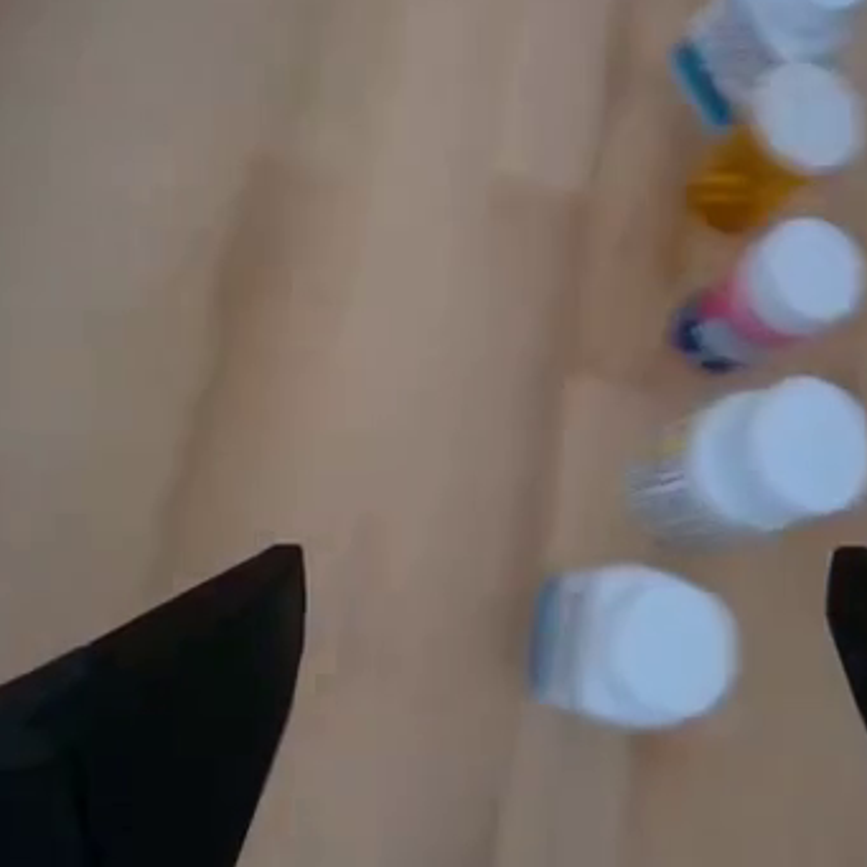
In terms of depth, which comes first from the camera: the white bottle seen at 631,631 or the white cap seen at 807,100?
(A) the white cap
(B) the white bottle
(B)

The white bottle seen at 631,631 — how wide is it in reality?
(A) 0.5 cm
(B) 2.4 cm
(C) 1.1 cm
(D) 5.0 cm
(D)

